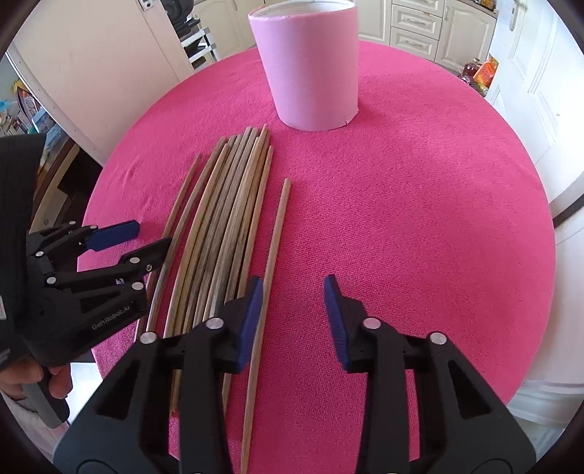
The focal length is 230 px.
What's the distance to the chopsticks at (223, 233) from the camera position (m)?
Maybe 0.159 m.
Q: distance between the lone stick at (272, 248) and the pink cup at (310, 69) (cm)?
roughly 12.7 cm
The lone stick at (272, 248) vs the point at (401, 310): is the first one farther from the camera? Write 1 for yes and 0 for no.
1
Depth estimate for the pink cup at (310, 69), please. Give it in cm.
Roughly 13.1 cm from the viewpoint.
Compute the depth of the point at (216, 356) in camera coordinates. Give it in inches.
2.6 in, roughly.
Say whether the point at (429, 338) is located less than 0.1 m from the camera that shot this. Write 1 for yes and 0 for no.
1
